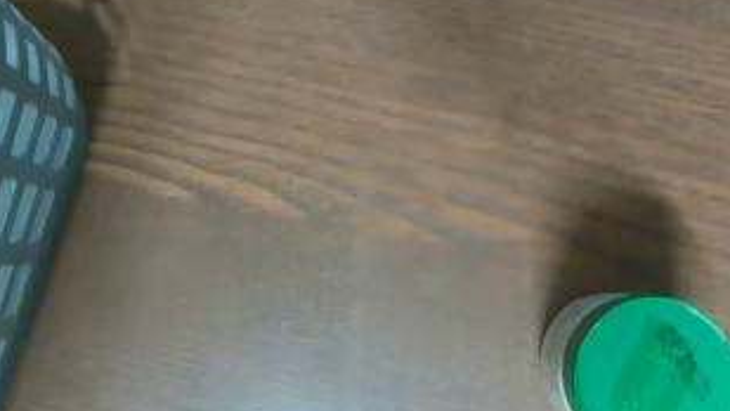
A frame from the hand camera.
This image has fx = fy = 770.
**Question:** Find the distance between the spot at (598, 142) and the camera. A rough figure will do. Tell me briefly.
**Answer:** Looks like 399mm.

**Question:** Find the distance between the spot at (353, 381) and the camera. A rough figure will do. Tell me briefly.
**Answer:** Looks like 395mm.

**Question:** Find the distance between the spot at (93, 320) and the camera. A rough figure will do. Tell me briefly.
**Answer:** Looks like 408mm.

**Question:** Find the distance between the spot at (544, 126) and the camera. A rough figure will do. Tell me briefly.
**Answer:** Looks like 402mm.

